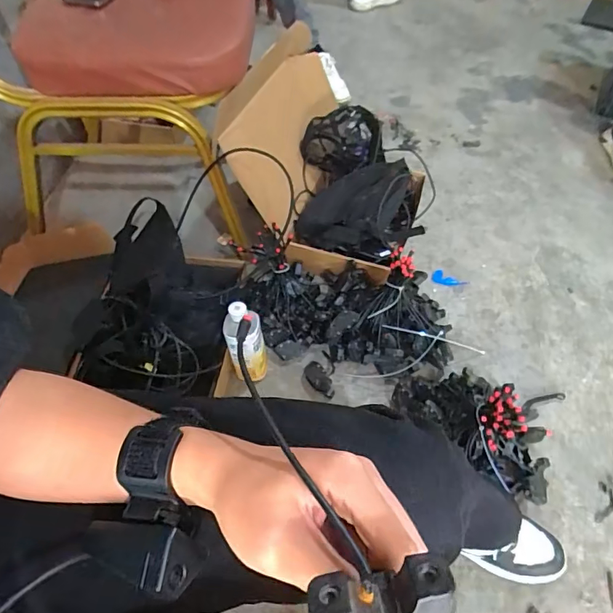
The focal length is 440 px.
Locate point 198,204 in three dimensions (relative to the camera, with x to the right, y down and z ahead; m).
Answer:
(-0.284, -0.270, 1.184)

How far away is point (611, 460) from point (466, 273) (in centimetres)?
49.2

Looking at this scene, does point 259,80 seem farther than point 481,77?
No

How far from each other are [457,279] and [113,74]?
0.805 metres

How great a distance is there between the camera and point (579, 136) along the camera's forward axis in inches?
54.97

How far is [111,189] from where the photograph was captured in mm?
1212

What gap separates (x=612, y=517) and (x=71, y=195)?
1.402 meters

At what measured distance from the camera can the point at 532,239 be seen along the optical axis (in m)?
1.110

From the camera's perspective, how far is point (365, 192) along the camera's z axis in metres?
1.010

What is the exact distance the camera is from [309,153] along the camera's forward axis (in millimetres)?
1143

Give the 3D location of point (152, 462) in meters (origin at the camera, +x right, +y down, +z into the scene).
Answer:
(-0.087, 0.089, 0.254)

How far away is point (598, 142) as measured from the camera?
4.489ft

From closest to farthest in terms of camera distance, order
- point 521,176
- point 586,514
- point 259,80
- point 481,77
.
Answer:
point 586,514 → point 259,80 → point 521,176 → point 481,77

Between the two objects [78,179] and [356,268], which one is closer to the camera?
[356,268]

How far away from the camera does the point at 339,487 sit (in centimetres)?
19.8

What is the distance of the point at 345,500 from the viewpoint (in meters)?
0.196

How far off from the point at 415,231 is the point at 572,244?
43.9cm

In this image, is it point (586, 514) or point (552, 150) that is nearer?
point (586, 514)

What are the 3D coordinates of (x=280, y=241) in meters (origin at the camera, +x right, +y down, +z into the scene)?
(-0.050, -0.128, 0.868)

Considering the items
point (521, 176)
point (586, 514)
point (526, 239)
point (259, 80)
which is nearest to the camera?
point (586, 514)

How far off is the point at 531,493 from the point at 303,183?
77.5 centimetres

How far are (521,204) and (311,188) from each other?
1.915 ft

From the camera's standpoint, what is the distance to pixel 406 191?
1051 mm
